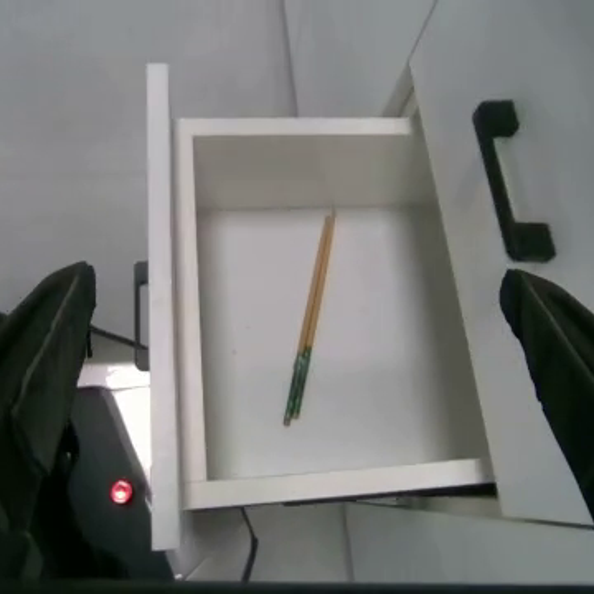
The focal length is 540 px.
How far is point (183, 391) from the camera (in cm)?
40.9
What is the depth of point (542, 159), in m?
0.28
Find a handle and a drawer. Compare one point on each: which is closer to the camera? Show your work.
Handle: at (497, 124), depth: about 30.7 cm
Drawer: at (251, 175), depth: about 55.2 cm
Compare the depths: 30.7 < 55.2
Closer to the camera: handle
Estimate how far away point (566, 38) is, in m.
0.26
